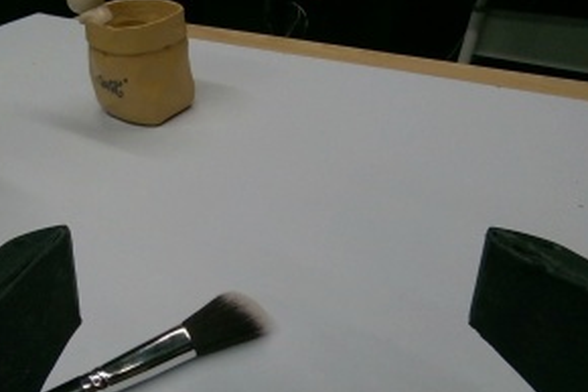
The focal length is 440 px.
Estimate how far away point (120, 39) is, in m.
0.303
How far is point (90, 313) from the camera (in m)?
0.211
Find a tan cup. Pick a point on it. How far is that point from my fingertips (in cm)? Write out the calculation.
Where the fingertips would meet: at (269, 252), depth: about 11.2 cm
Tan cup: at (140, 59), depth: about 31.3 cm
Forward = object depth - fingertip depth = 31.3 - 11.2 = 20.1 cm
Right of the fingertips: about -7.5 cm
Down from the fingertips: about -12.5 cm
Distance = sqrt(forward^2 + right^2 + down^2) = sqrt(20.1^2 + (-7.5)^2 + (-12.5)^2) = 24.8 cm
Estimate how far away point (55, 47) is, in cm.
50.7
